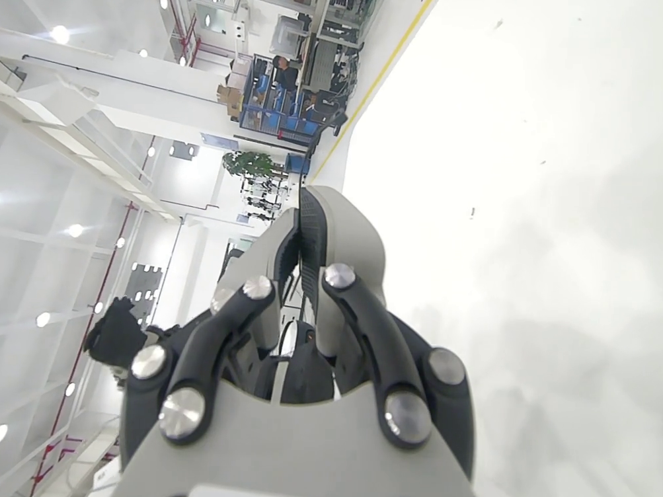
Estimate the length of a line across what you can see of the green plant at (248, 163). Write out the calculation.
True size ≈ 109.6 cm
Opposite edges: (222, 162), (275, 165)
Apparent size = sqrt((275 - 222)^2 + (165 - 162)^2) = 53 px
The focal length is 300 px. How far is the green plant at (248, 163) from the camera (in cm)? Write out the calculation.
Distance = focal length * true size / apparent size = 300 * 109.6 / 53 = 620.4 cm
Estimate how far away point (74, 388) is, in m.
6.046
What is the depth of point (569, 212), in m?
0.199
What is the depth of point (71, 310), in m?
5.914
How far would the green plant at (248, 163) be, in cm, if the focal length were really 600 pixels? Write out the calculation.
Distance = focal length * true size / apparent size = 600 * 109.6 / 53 = 1240.8 cm
